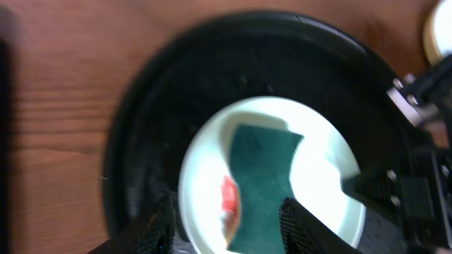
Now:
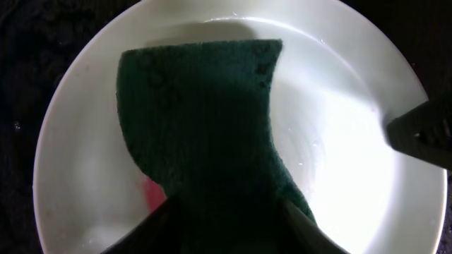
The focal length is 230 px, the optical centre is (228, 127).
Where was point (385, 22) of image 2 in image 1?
[349, 134]
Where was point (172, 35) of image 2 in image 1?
[252, 119]
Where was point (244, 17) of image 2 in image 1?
[285, 118]
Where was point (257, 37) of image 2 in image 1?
[290, 128]
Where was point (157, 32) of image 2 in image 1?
[246, 117]
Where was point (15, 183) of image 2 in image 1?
[160, 171]
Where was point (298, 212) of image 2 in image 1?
on the gripper
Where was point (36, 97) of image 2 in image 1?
[179, 131]
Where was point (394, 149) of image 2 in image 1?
[345, 197]
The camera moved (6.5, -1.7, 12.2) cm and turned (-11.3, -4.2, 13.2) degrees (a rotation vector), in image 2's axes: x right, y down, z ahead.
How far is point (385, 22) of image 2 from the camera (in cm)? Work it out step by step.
Match in image 1: (349, 134)
Lens distortion: small
Without the rotation = (349, 134) rotated by (11.3, 4.2, -13.2) degrees = (368, 56)
Disparity in y = 56 − 22 = 34 px
Pixels from centre = 56 − 127 = -71 px
Depth = (focal length × move down − pixels from centre × move ahead) ÷ disparity = (230 × (-1.7) − (-71) × 12.2) ÷ 34 = (-391 − (-866.2)) ÷ 34 = 475.2 ÷ 34 = 14.0 cm
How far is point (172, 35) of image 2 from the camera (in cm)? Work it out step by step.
Match in image 1: (252, 119)
Lens distortion: small
Without the rotation = (252, 119) rotated by (11.3, 4.2, -13.2) degrees = (262, 65)
Disparity in x = 262 − 172 = 90 px
Pixels from centre = 262 − 228 = 34 px
Depth = (focal length × move right − pixels from centre × move ahead) ÷ disparity = (230 × 6.5 − 34 × 12.2) ÷ 90 = (1495 − 414.8) ÷ 90 = 1080.2 ÷ 90 = 12.0 cm
